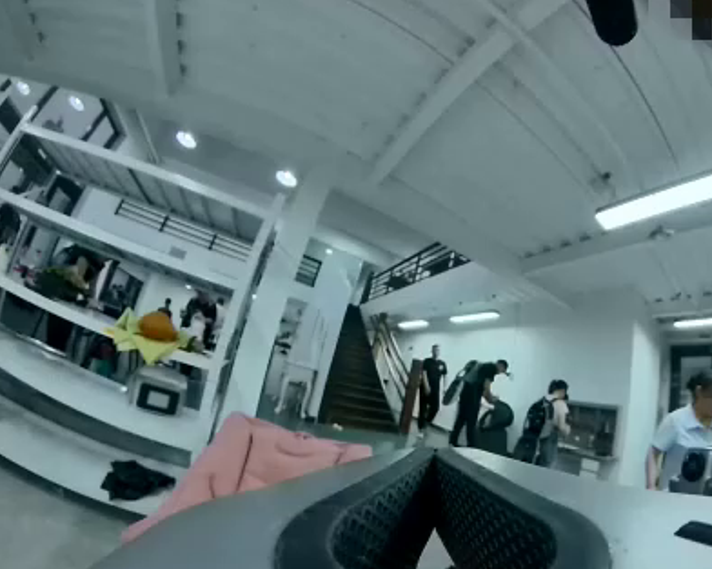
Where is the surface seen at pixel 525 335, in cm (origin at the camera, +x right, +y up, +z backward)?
(250.1, -74.0, -350.3)

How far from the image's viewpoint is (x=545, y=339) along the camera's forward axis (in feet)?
10.39

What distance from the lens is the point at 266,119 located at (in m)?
2.19

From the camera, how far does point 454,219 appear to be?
8.564 ft

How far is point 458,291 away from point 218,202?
3.76 meters

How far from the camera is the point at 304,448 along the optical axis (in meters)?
1.01

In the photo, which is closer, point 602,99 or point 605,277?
point 602,99

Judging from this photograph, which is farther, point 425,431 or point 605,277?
point 425,431

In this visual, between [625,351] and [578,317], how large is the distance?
81.0cm

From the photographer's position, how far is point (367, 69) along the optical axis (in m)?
1.54

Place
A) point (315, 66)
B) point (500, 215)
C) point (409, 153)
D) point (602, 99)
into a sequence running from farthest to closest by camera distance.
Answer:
point (500, 215), point (409, 153), point (315, 66), point (602, 99)

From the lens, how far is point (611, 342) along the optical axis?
2.31 meters

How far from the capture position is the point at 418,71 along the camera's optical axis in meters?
1.43

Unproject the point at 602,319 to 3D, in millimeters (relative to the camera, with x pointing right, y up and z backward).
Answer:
(3020, -377, -2514)

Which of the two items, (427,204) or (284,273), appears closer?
(284,273)

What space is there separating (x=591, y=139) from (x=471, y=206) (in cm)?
122.7

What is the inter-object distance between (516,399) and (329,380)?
9.207ft

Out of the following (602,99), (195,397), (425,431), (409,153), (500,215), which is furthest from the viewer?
(425,431)

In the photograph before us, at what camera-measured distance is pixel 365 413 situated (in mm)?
4036

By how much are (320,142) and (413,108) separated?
885 millimetres

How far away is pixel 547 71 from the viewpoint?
1.06 meters

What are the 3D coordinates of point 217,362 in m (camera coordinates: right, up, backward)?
(-0.701, -0.369, -1.323)

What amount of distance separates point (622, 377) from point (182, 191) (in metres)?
4.27
